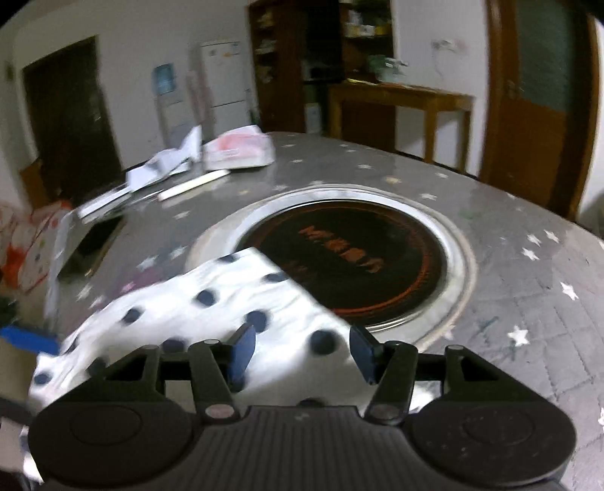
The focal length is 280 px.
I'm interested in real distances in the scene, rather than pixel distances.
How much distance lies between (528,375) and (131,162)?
12.586 feet

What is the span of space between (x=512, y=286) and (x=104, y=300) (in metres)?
0.438

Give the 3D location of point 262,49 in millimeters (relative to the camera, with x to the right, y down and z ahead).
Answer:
(-520, -2859, 2970)

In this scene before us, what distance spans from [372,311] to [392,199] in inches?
8.69

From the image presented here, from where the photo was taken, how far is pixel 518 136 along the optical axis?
148.9cm

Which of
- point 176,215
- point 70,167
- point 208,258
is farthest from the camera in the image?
point 70,167

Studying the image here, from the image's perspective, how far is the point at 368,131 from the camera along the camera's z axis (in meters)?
2.463

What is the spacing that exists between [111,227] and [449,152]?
2280 millimetres

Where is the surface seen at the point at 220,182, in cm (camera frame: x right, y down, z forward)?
(-14.9, -14.6, 49.3)

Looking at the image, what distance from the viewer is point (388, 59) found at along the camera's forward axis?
5.373 feet

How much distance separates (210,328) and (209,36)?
3950 mm

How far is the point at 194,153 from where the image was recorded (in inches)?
24.78

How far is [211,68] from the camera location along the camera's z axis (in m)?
2.545

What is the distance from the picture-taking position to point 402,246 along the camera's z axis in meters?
0.297

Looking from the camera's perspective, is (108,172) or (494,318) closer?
(494,318)

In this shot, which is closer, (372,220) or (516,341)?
(516,341)

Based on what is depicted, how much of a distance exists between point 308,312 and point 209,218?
0.812 ft

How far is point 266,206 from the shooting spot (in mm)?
397

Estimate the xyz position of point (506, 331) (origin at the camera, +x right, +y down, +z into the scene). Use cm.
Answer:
(17.5, 6.0, 18.7)

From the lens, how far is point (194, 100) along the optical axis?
116.15 inches

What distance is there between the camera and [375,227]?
13.07 inches

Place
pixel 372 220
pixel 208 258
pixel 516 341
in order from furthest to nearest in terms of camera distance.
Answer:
pixel 372 220
pixel 208 258
pixel 516 341

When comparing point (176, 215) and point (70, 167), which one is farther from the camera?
point (70, 167)
